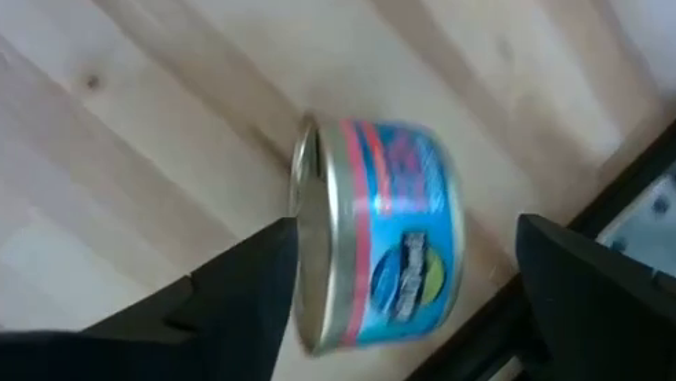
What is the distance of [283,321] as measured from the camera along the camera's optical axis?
0.316 ft

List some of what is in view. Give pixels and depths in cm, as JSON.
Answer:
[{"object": "small tin can", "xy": [377, 235], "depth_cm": 12.2}]

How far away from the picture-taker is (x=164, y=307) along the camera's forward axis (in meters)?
0.067

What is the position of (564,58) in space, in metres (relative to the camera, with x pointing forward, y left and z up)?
(0.205, -0.110, 0.064)

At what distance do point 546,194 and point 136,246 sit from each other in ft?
0.648

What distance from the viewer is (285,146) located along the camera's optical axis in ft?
0.650

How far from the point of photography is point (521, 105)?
0.209 metres

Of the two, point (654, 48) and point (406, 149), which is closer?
point (406, 149)

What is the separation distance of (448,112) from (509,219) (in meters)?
0.067

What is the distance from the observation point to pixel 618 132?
0.222 metres

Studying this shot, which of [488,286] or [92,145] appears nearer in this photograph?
[92,145]

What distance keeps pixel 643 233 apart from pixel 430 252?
150 millimetres

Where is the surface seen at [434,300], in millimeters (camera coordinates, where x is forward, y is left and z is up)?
(130, -28, -32)

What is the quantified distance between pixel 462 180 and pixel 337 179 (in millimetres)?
113

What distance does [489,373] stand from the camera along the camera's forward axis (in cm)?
22.9

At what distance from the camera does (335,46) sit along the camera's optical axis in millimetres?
189

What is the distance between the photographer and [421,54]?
19.5 cm

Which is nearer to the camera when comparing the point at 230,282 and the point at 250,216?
the point at 230,282
